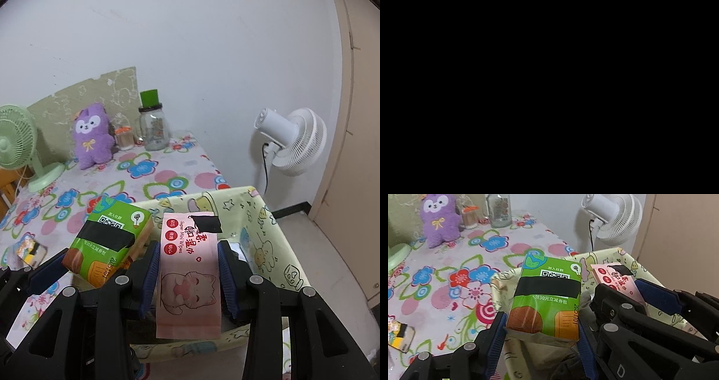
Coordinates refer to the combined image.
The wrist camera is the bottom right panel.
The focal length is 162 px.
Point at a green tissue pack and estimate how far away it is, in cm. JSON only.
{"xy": [548, 301], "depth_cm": 11.2}
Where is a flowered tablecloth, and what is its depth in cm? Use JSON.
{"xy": [432, 290], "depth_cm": 29.7}
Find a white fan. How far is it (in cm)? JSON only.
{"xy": [614, 220], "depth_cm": 63.9}
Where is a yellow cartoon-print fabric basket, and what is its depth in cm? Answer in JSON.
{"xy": [516, 377], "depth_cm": 9.7}
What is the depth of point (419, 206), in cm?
45.1
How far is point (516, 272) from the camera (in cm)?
18.5
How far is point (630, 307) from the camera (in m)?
0.08
